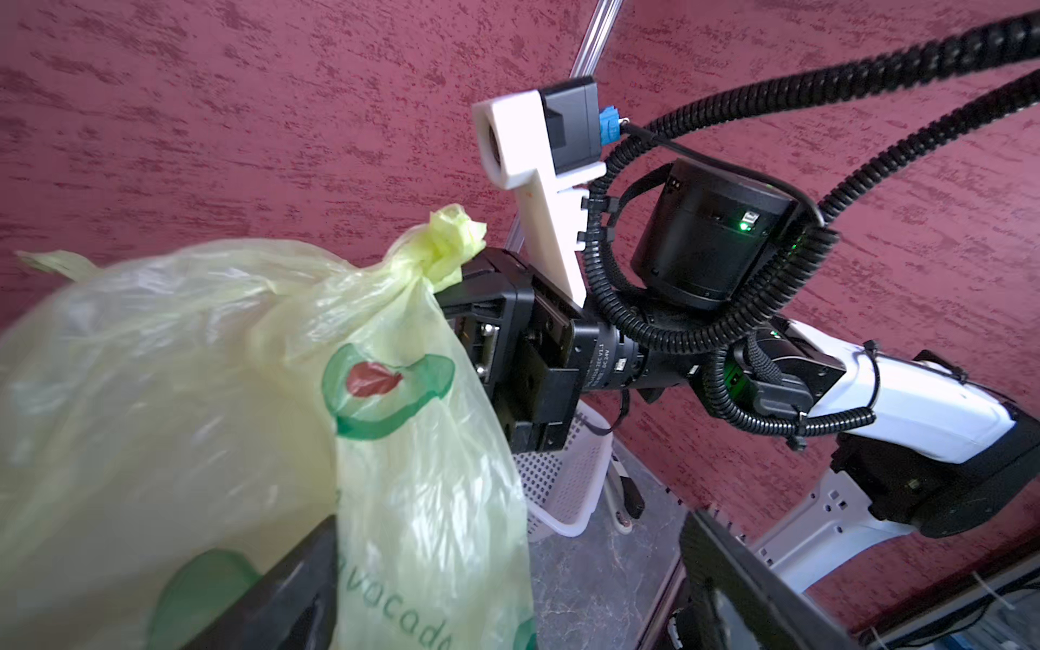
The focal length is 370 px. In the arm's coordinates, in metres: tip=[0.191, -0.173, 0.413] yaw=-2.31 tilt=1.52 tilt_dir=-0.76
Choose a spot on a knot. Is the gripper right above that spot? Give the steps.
Knot: pixel (450, 247)
Going straight down, the gripper lands at: (512, 534)
Error right in the picture ≈ -0.040 m
Error up in the picture ≈ 0.063 m
Picture right, in the arm's axes = (cos(yaw), sin(yaw)) = (cos(-2.31), sin(-2.31)) = (-0.674, -0.739)
Picture up, in the arm's axes = (-sin(yaw), cos(yaw)) = (0.739, -0.674)
Move = error right × picture right + error up × picture up = -0.040 × (-0.674, -0.739) + 0.063 × (0.739, -0.674) = (0.074, -0.013) m
New position = tip + move = (0.191, -0.173) + (0.074, -0.013) = (0.265, -0.186) m
Length of the move = √(0.074² + (-0.013)²) = 0.075 m
Lined up (within 0.02 m)? 0.075 ≥ 0.02, so no
